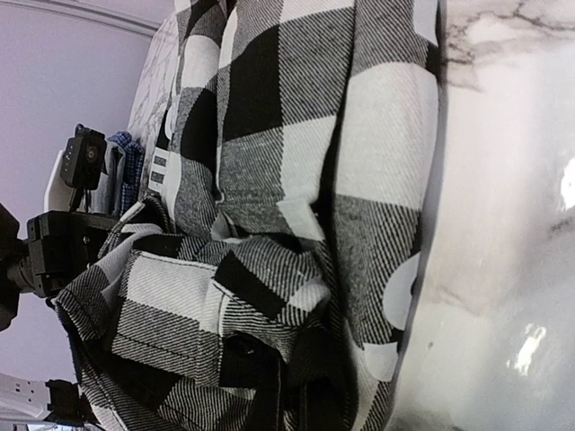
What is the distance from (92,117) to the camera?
56.4 cm

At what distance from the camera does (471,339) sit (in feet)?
0.201

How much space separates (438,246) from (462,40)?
0.060 meters

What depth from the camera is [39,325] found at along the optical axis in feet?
1.834

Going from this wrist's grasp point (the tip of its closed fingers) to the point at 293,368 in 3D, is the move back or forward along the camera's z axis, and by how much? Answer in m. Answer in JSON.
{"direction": "back", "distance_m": 0.018}

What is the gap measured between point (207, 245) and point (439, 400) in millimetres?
92

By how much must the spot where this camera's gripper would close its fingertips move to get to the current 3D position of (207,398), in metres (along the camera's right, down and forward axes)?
(-0.028, 0.017, 0.005)

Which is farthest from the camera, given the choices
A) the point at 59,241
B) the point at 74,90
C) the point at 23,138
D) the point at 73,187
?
the point at 74,90

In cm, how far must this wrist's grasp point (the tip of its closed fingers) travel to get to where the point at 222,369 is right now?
2.1

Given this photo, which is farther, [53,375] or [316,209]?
[53,375]

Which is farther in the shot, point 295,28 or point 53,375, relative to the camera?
point 53,375

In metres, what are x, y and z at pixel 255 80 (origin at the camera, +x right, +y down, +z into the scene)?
(-0.009, -0.048, 0.105)

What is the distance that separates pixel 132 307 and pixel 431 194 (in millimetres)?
111

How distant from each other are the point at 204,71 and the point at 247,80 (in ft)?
0.154

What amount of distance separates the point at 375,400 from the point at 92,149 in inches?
11.03

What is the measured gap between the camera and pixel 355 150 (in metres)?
0.077

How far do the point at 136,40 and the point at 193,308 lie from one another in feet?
2.341

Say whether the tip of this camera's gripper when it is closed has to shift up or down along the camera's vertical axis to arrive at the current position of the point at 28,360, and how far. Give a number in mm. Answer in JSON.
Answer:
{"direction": "down", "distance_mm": 317}

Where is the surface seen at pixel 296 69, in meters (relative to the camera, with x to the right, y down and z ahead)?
(0.005, -0.046, 0.093)

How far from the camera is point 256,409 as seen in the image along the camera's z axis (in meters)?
0.062

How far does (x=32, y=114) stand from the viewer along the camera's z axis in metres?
0.482

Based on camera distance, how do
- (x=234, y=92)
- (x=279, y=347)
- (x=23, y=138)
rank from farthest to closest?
(x=23, y=138) > (x=234, y=92) > (x=279, y=347)

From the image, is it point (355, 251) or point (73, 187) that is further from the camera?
point (73, 187)

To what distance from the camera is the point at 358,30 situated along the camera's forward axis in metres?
0.079

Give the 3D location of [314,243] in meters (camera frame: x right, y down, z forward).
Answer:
(0.010, 0.009, 0.090)

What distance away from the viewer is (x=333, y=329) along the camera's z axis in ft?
0.272

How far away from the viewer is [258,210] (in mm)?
104
